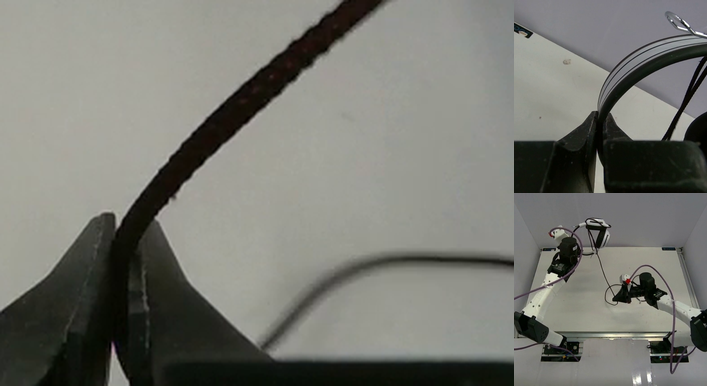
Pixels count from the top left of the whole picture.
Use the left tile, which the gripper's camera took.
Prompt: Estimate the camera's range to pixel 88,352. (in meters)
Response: 0.078 m

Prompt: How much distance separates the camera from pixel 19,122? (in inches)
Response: 14.0 in

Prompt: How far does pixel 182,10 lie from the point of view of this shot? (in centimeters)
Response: 38.5 cm

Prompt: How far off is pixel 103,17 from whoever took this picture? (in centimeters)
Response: 38.2 cm

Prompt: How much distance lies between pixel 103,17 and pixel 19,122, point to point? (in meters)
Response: 0.078 m

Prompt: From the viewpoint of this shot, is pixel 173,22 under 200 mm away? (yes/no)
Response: no

